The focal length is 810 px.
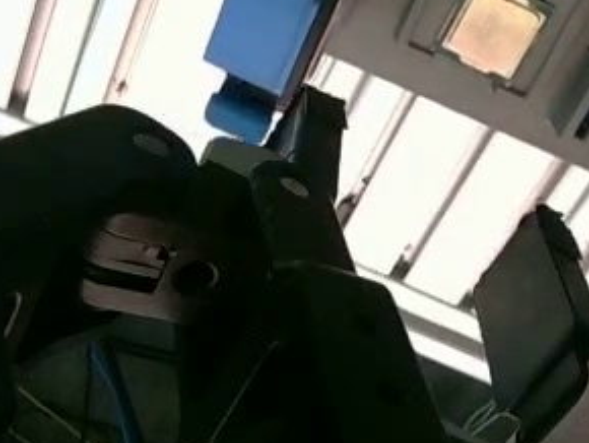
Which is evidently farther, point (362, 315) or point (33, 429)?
point (33, 429)

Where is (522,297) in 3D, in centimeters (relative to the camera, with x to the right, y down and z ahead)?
(4.1, 1.4, 14.0)

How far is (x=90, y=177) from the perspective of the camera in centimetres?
10.0

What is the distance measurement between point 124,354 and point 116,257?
1425 mm

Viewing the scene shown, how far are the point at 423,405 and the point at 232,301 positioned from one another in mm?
36

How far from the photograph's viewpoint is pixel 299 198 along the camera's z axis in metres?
0.115

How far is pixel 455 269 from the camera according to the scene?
0.403 m

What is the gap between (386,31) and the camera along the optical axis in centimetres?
34.0

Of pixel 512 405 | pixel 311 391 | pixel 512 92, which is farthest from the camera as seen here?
pixel 512 92

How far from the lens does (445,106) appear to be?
35.5cm

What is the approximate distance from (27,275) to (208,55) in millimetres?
121

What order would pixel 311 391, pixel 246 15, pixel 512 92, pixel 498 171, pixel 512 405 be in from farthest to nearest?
pixel 498 171 > pixel 512 92 > pixel 246 15 > pixel 512 405 > pixel 311 391

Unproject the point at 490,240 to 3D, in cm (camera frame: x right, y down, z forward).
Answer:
(9.7, 1.0, 39.3)

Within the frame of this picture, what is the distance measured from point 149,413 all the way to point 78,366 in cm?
16.2

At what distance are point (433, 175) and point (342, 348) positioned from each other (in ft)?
0.992

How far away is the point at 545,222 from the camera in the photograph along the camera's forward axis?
0.149m

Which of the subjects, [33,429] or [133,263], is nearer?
[133,263]

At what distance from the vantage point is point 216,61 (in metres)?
0.197

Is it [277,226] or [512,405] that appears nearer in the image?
[277,226]

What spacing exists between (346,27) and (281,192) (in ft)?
0.790

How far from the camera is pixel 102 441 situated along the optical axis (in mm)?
1589

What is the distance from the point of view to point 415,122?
36.8cm

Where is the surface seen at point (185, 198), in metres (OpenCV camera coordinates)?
(-0.014, -0.003, 0.108)
